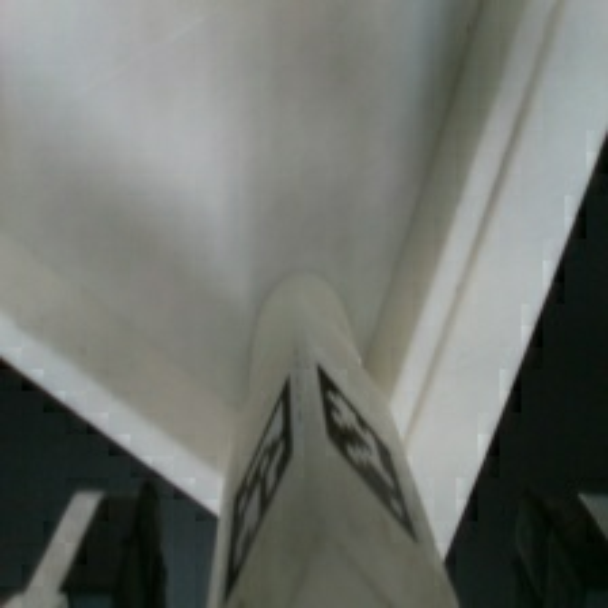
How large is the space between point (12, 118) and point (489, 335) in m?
0.14

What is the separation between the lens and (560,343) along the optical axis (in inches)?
5.74

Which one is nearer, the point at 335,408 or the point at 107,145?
the point at 335,408

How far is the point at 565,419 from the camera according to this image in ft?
0.49

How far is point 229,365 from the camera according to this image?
0.450 feet

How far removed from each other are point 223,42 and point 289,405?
0.07 meters

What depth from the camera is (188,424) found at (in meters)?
0.12

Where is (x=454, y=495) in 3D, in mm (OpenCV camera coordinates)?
(41, 31, 120)

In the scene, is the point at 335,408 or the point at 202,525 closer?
the point at 335,408

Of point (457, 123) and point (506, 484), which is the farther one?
point (506, 484)

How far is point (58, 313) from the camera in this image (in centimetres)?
11.7

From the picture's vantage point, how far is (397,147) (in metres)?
0.13

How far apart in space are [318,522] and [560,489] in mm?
140

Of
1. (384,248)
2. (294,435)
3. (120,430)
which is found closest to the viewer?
(294,435)

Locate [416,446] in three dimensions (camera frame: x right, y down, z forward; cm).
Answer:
(2.9, 2.2, 11.6)

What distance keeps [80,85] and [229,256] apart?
0.160ft

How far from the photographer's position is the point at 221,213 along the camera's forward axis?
12.9 cm

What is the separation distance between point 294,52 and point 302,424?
7.5 cm

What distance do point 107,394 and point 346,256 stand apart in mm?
71

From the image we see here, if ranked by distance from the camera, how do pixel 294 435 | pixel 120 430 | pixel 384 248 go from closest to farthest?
pixel 294 435, pixel 120 430, pixel 384 248

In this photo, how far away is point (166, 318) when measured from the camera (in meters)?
0.13

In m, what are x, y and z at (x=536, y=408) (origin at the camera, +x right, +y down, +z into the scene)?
(0.079, 0.021, 0.149)

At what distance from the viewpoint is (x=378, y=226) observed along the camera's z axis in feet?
0.44
